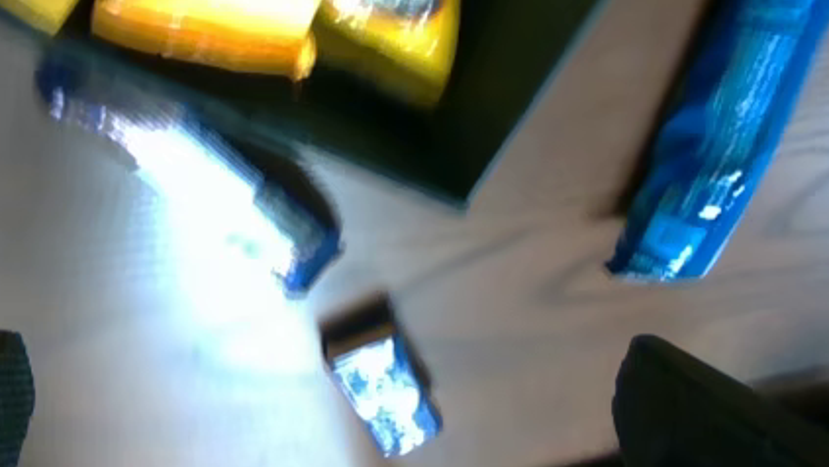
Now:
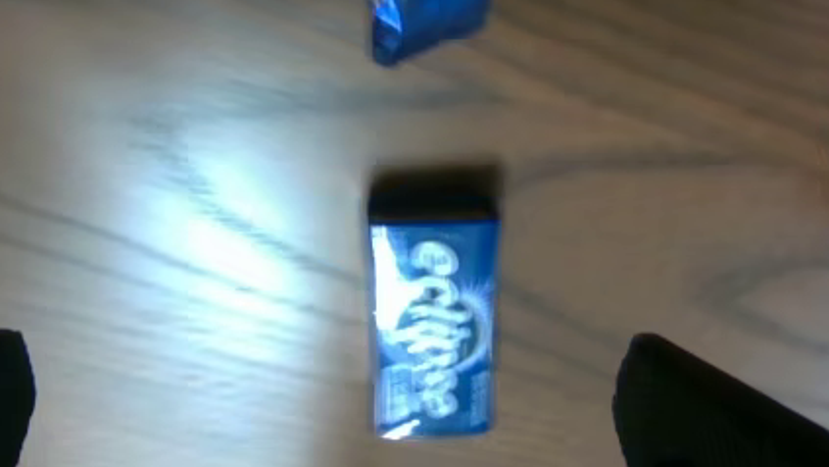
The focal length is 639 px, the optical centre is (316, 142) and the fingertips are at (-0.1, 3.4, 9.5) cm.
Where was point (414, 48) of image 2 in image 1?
[310, 277]
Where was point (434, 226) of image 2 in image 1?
[365, 346]
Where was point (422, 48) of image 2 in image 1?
[314, 275]
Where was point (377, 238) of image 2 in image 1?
[339, 368]
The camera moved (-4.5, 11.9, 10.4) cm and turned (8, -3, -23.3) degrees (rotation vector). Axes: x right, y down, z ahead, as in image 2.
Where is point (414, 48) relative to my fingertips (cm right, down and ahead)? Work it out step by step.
Match in image 1: (310, 277)
Lens distortion: small
With the camera's turn undone = (310, 277) rotated by (-8, 3, 23.3) degrees = (270, 364)
Shift in y = 364 - 48 = 316 px
Pixels from centre = 364 - 142 = 222 px
Depth = (focal length × move down - pixels from centre × move ahead) / shift = (639 × 11.9 - 222 × 10.4) / 316 = (7604.1 - 2308.8) / 316 = 5295.3 / 316 = 16.8 cm
Right of the camera = (x - centre x) × depth / focal length = (414 - 316) × 16.8 / 639 = 2.6 cm
Down from the camera = (y - centre y) × depth / focal length = (48 - 142) × 16.8 / 639 = -2.5 cm
From the fingertips = (right, down, depth) - fingertips = (2.6, -2.5, 16.8) - (-0.1, 3.4, 9.5) = (2.7, -5.9, 7.3) cm
Between the fingers? no
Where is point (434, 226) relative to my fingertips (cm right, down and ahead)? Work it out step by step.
Match in image 1: (365, 346)
Lens distortion: small
With the camera's turn undone = (365, 346) rotated by (-8, 3, 23.3) degrees = (293, 458)
Shift in y = 458 - 226 = 232 px
Pixels from centre = 458 - 142 = 316 px
Depth = (focal length × move down - pixels from centre × move ahead) / shift = (639 × 11.9 - 316 × 10.4) / 232 = (7604.1 - 3286.4) / 232 = 4317.7 / 232 = 18.6 cm
Right of the camera = (x - centre x) × depth / focal length = (434 - 316) × 18.6 / 639 = 3.4 cm
Down from the camera = (y - centre y) × depth / focal length = (226 - 142) × 18.6 / 639 = 2.4 cm
From the fingertips = (right, down, depth) - fingertips = (3.4, 2.4, 18.6) - (-0.1, 3.4, 9.5) = (3.5, -1.0, 9.1) cm
Between the fingers? no
